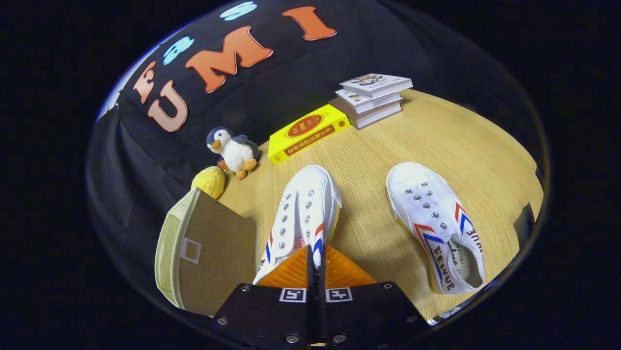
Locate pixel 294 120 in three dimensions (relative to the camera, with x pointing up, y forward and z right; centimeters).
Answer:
(32.8, 69.9, -10.0)

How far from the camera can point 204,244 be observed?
17.9 centimetres

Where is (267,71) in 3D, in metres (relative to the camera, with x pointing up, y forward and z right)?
(0.536, 0.500, -0.204)

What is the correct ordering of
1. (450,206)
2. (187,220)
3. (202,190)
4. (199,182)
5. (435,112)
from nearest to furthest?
(450,206) < (187,220) < (202,190) < (435,112) < (199,182)

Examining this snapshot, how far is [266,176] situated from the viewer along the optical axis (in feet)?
1.511

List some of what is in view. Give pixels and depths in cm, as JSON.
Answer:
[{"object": "bench", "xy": [388, 141], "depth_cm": 32.2}]

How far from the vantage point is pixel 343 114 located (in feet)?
1.377

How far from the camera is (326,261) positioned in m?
0.109

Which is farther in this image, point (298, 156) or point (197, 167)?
point (197, 167)

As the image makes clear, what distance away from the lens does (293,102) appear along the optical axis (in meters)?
0.632

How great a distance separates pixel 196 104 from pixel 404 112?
0.879 meters

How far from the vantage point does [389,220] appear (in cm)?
21.2

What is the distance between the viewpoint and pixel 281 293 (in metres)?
0.063

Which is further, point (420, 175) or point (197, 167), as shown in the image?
point (197, 167)

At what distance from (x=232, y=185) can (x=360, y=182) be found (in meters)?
0.463

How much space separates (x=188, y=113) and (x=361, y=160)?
2.803 feet

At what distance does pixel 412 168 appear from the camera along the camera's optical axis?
0.196 metres

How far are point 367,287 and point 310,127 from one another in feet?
1.546
